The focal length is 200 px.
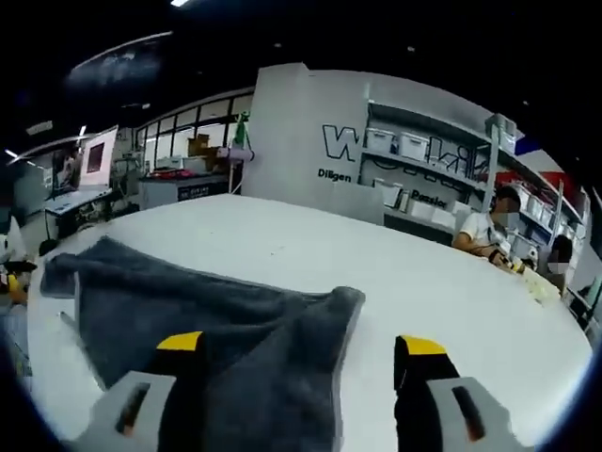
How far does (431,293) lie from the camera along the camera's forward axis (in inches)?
15.64

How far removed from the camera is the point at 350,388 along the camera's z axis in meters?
0.182

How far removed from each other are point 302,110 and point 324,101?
1.129ft

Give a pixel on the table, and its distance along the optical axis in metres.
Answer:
(283, 231), 0.663 metres

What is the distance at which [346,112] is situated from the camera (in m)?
2.161

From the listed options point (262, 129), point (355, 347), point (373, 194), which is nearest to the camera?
point (355, 347)

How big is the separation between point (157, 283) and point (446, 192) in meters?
2.832

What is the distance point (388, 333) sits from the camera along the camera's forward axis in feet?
0.897

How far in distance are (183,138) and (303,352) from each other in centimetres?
524.7

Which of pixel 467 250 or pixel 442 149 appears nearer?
pixel 467 250

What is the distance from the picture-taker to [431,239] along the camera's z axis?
2.151 metres

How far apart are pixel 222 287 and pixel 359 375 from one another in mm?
238

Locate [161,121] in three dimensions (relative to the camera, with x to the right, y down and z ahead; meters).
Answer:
(-3.971, -3.418, 3.727)

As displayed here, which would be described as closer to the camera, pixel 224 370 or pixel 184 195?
pixel 224 370

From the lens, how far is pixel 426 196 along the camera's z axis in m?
2.137

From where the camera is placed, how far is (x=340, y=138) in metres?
2.309

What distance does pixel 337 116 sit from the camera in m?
2.215

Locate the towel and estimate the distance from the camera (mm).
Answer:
(207, 311), 250 mm

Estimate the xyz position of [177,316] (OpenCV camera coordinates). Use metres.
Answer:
(-0.176, 0.104, 0.226)
